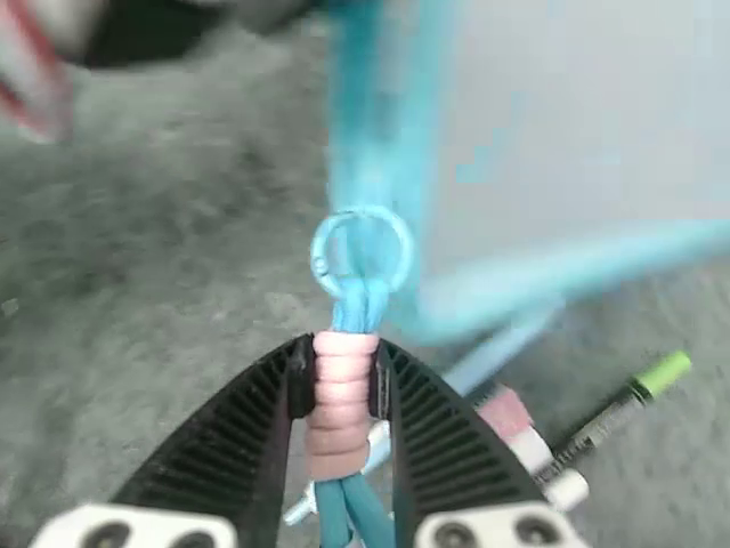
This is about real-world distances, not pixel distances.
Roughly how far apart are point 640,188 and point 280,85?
6.55 inches

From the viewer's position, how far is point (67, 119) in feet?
0.643

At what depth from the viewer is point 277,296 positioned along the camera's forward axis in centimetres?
20.9

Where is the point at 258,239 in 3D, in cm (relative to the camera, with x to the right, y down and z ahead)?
(-4.8, -1.4, 20.8)

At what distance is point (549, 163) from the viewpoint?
22.8 cm

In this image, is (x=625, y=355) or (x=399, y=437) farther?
(x=625, y=355)

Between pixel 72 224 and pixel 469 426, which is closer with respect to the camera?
pixel 469 426

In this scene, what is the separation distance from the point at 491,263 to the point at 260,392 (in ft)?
0.456

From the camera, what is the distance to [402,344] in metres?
0.217

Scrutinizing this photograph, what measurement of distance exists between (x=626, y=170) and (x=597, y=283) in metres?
0.053

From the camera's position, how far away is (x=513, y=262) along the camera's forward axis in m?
0.225

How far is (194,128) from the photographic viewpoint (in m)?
0.204

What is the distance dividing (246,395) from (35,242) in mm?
138

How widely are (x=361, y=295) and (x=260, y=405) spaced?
42mm

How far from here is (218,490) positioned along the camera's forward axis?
83 mm

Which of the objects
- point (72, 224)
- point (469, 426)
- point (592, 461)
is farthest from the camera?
point (592, 461)

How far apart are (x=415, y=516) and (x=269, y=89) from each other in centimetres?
17.8

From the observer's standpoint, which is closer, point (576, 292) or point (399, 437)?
point (399, 437)

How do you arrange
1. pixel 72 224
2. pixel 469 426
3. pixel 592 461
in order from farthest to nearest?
pixel 592 461
pixel 72 224
pixel 469 426

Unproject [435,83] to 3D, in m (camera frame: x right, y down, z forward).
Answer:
(0.025, -0.080, 0.218)

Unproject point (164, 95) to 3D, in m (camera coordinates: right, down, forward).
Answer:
(-0.083, -0.070, 0.203)

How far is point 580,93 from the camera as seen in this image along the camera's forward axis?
0.230m

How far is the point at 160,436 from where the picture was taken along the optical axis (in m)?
0.201
